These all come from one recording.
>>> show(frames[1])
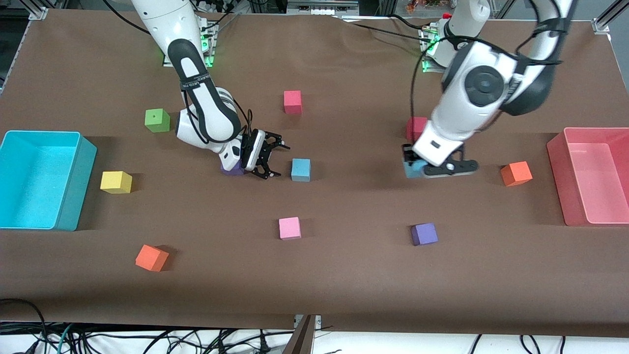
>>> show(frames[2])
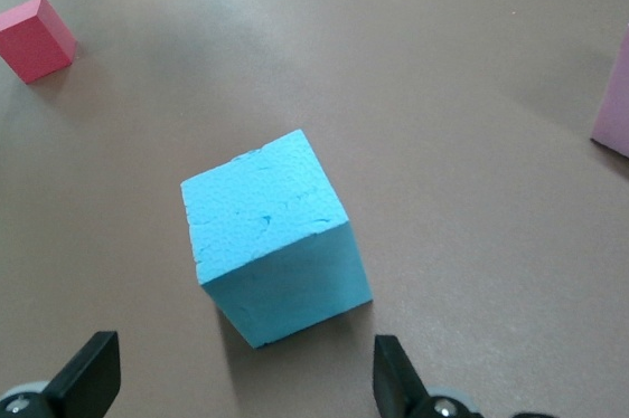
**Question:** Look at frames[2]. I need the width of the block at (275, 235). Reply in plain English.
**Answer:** Just about 6.0 centimeters.

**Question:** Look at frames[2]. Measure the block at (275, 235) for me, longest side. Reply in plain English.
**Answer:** 8.4 centimeters end to end.

